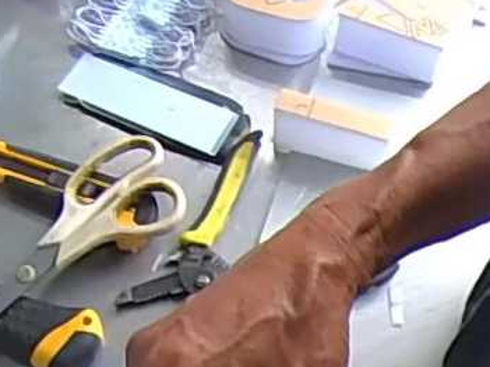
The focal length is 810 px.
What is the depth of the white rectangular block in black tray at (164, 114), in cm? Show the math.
Edge pixels: (69, 71), (237, 137)
Physical size: about 13.5 cm
Apparent size = sqrt((237 - 69)^2 + (137 - 71)^2) = 180 px
Depth = focal length * physical size / apparent size = 810 * 13.5 / 180 = 60.8 cm
